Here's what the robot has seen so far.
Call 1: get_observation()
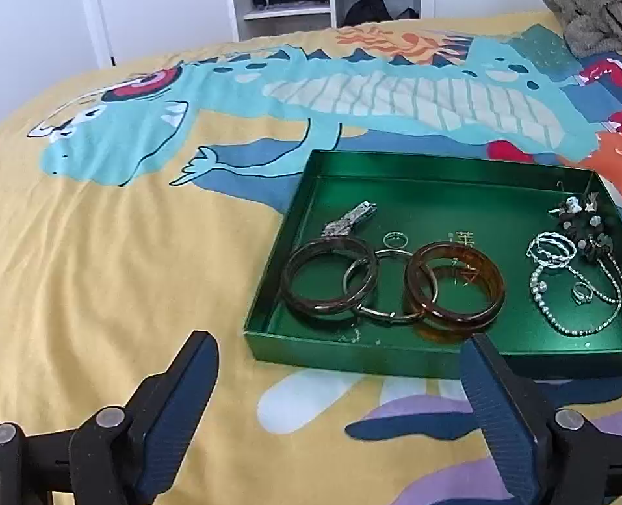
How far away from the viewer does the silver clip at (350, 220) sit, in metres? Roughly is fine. About 0.34 meters
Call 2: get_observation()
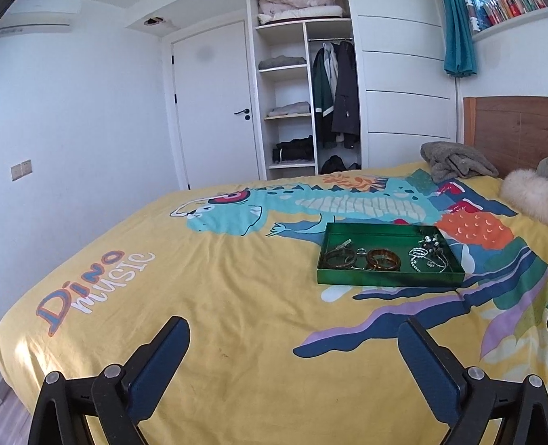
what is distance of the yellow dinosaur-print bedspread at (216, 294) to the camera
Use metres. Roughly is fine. About 0.47 meters
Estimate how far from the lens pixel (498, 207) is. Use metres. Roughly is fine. About 0.49 meters
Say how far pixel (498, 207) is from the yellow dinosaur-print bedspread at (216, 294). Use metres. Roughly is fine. About 0.77 meters
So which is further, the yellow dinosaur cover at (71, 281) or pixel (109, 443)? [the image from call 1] The yellow dinosaur cover at (71, 281)
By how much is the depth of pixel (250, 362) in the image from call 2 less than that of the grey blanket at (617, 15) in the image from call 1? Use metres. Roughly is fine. 0.15 meters
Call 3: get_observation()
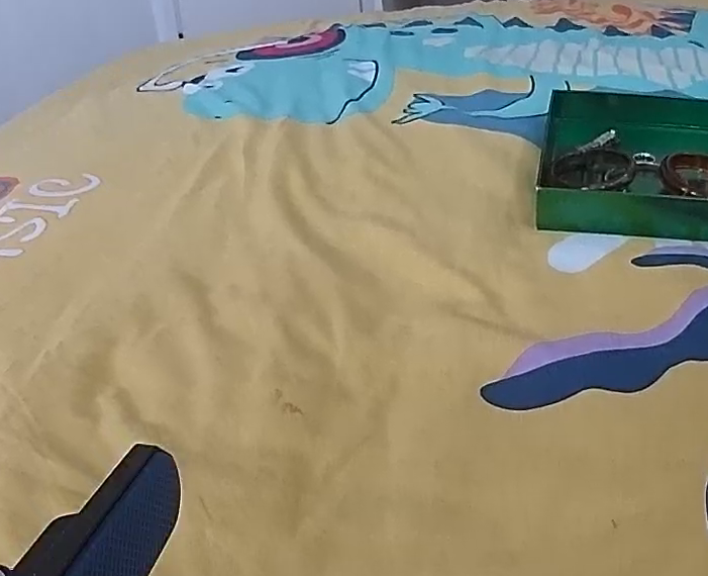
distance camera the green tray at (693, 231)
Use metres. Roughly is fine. About 0.39 meters
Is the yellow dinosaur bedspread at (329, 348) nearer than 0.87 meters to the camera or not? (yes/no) Yes
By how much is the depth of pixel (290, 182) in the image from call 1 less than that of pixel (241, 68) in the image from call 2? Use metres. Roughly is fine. 1.61 meters
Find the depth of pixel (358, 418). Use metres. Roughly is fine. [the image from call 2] About 0.21 meters
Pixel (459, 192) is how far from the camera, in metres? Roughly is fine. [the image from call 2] About 0.70 meters
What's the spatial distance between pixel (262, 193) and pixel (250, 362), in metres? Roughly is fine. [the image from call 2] About 0.80 meters
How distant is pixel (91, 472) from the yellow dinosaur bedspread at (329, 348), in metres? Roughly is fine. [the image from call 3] About 0.16 meters
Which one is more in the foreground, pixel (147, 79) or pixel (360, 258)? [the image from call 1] Pixel (360, 258)
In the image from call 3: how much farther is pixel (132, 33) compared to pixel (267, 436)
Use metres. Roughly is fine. About 2.02 meters
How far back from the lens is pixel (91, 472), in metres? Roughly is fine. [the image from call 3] About 0.30 meters
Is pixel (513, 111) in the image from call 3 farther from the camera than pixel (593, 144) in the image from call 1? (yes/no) Yes
